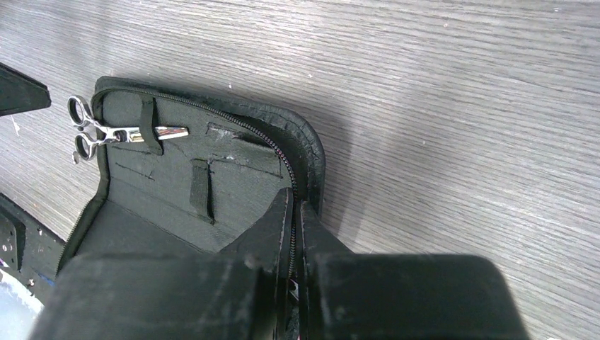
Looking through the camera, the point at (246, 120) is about 16.7 centimetres away.
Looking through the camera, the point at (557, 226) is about 13.0 centimetres away.
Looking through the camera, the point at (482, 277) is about 3.3 centimetres away.
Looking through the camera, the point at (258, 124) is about 16.7 centimetres away.
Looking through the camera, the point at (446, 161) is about 14.6 centimetres away.
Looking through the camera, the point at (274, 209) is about 12.5 centimetres away.
